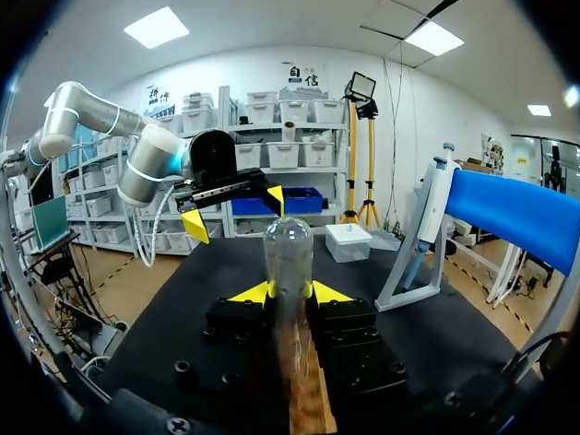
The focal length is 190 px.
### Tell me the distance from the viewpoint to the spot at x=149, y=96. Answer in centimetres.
182 cm

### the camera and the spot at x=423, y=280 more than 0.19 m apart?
yes

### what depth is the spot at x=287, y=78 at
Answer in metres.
1.92 m

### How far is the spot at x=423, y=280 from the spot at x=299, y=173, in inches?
80 in

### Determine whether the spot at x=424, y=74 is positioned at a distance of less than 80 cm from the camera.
no

